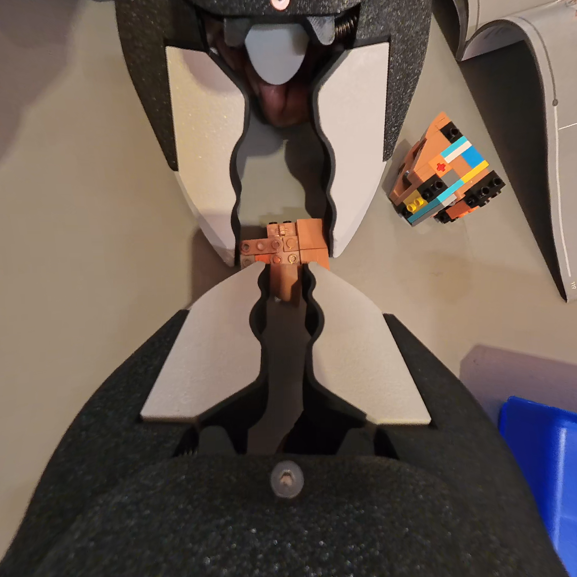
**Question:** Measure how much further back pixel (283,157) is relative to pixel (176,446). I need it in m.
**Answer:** 0.110 meters

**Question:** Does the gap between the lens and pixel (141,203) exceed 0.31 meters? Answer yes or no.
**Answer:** No

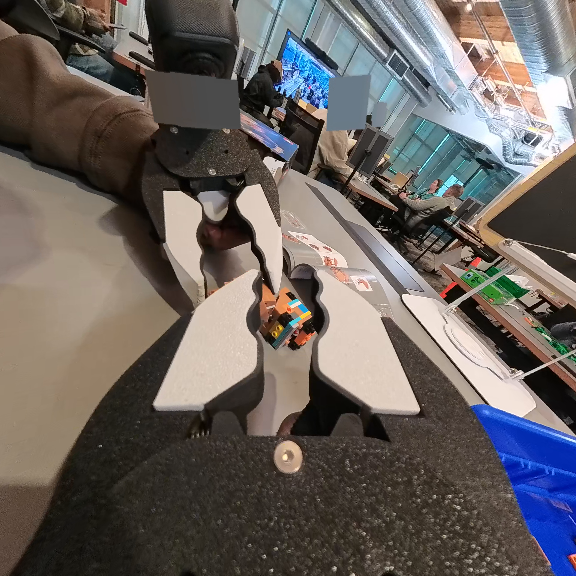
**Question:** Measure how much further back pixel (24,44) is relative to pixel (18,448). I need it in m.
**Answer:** 0.101 meters

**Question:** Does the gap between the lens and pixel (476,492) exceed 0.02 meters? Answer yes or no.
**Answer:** Yes

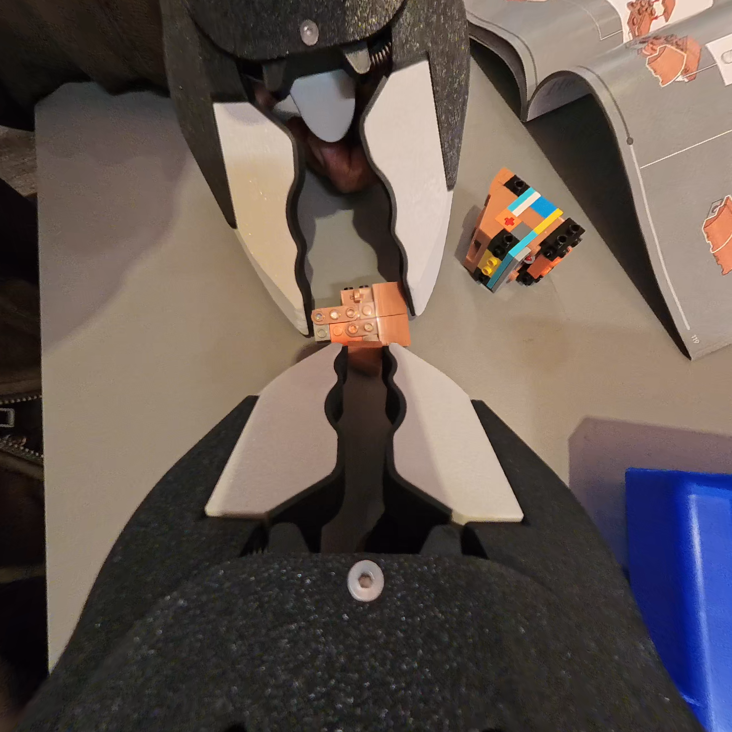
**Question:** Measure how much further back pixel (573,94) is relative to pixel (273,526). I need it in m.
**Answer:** 0.121 meters

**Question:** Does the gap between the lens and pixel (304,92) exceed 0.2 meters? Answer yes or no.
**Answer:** No

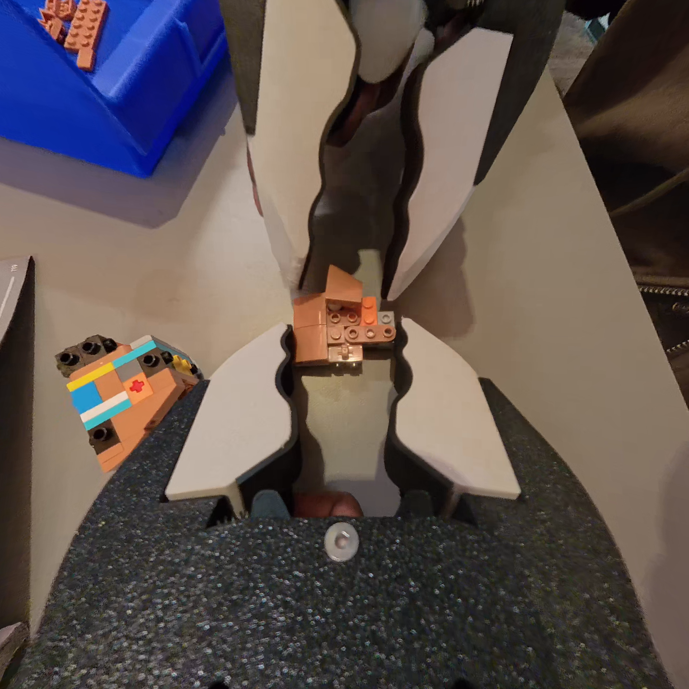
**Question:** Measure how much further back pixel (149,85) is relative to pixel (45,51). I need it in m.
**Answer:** 0.032 meters

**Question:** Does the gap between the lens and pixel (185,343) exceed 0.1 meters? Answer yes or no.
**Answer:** Yes

